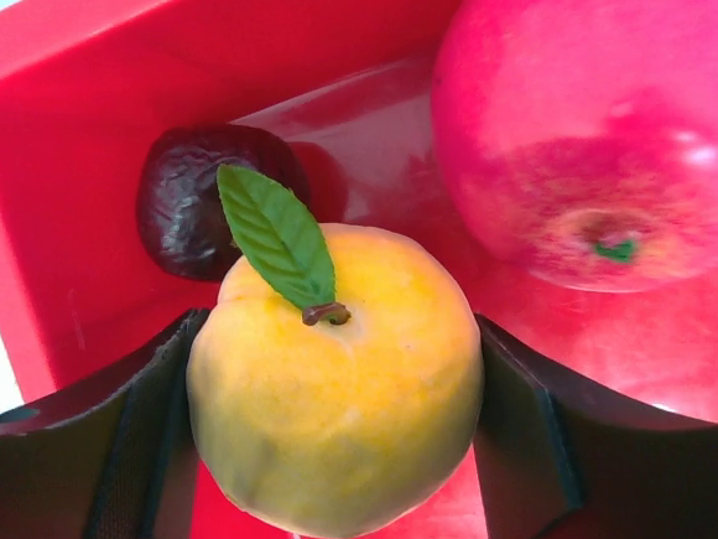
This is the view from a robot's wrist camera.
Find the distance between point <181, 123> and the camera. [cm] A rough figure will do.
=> 16 cm
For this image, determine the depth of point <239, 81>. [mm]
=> 148 mm
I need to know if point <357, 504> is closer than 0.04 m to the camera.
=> no
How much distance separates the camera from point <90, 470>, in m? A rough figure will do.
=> 0.07 m
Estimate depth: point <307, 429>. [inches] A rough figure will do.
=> 4 in
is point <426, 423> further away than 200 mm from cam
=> no
